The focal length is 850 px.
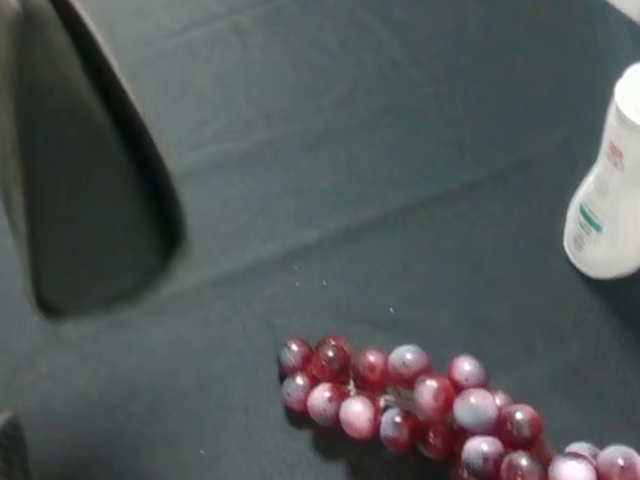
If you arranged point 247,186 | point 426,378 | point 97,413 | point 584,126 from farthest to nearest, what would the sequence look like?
point 584,126
point 247,186
point 97,413
point 426,378

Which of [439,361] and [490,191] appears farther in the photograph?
[490,191]

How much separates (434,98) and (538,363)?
0.648 ft

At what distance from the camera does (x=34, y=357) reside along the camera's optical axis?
43.5cm

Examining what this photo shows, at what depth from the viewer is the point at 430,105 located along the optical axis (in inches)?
21.57

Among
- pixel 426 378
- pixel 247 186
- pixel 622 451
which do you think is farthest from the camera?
pixel 247 186

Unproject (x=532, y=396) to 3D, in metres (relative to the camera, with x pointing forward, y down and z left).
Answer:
(0.423, 0.077, -0.105)

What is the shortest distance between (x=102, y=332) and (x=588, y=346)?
0.823 ft

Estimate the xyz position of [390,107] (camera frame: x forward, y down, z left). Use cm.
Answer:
(54.6, -8.6, -4.5)

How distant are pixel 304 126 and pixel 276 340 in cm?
15.4

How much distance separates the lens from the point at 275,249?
0.473 metres

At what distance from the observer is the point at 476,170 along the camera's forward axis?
515 mm

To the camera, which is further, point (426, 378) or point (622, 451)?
point (426, 378)

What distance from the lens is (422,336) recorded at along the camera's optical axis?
0.441m

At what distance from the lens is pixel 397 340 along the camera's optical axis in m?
0.439

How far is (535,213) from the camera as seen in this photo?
496mm

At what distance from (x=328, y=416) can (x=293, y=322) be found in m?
0.061

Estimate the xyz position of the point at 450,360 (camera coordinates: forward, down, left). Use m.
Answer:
(0.432, 0.061, -0.066)

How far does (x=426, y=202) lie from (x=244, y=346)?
14.0 cm

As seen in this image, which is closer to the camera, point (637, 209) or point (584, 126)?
point (637, 209)

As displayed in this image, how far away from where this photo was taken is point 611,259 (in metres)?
0.455

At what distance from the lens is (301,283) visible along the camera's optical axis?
46.0 centimetres

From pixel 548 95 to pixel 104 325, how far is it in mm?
317
